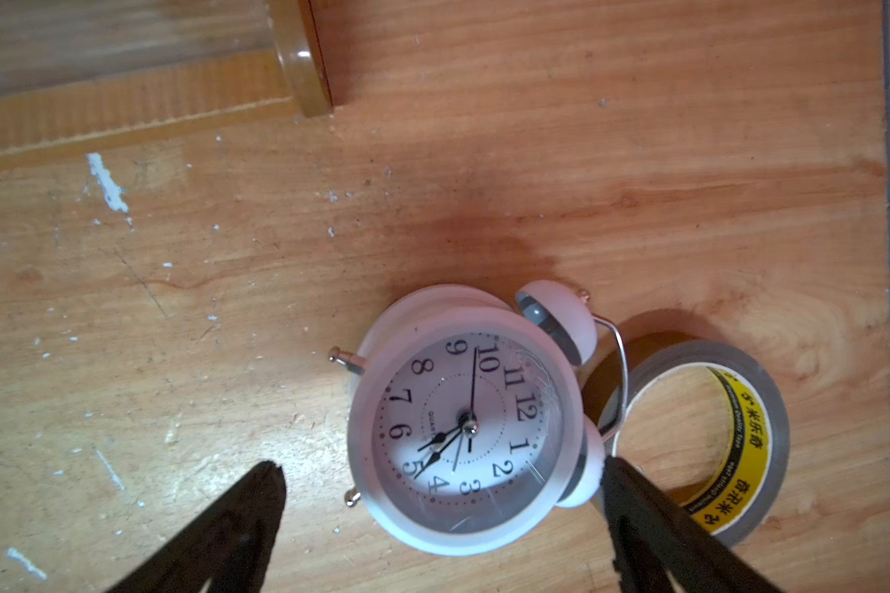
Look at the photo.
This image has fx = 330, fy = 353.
**Question:** If the camera's axes are x forward, y right, z up, what are the coordinates of the white round clock relative to the camera, in cm?
**Answer:** (11.6, 1.2, -5.0)

**Question:** Roughly where is the tape roll relative to the camera, in cm? Use x forward, y right, z up for the axes and give x, y, z.
**Answer:** (16.8, 14.6, -10.2)

